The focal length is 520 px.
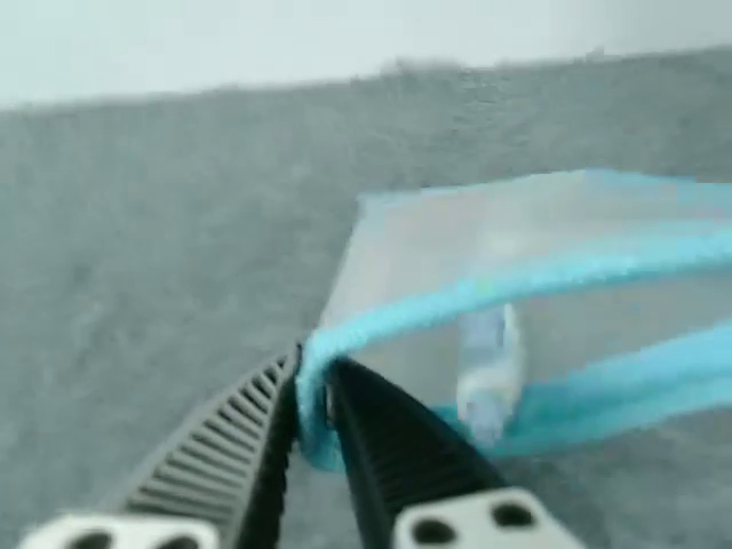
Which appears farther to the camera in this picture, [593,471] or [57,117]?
[57,117]

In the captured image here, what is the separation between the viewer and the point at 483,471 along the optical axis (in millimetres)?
84

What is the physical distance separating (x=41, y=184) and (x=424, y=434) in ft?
1.27

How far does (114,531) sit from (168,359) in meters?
0.20

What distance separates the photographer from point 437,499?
0.08 metres

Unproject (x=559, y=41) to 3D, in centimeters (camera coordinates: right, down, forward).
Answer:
(15.9, -19.0, 42.2)

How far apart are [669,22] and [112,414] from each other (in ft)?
1.58

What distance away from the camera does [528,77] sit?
0.41m

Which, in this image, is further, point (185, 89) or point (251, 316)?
point (185, 89)

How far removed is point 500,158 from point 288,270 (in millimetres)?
162

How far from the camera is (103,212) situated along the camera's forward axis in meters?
0.35

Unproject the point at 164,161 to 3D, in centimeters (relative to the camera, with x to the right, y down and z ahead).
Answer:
(-14.7, -8.3, 38.2)

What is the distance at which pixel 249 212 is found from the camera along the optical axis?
333mm

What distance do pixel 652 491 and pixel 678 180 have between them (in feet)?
0.64

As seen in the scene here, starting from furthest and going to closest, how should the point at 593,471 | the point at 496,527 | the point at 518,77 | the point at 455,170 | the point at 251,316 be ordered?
the point at 518,77
the point at 455,170
the point at 251,316
the point at 593,471
the point at 496,527

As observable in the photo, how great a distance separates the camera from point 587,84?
39.5cm

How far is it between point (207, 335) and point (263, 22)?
264mm

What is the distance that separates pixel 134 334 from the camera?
27.4 centimetres

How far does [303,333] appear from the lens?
0.26 m

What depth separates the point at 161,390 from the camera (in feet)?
0.81

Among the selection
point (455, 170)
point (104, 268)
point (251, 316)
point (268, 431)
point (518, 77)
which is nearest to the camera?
point (268, 431)

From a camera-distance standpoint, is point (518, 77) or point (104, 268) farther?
point (518, 77)

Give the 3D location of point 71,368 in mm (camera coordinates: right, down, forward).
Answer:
(-148, 48, 262)
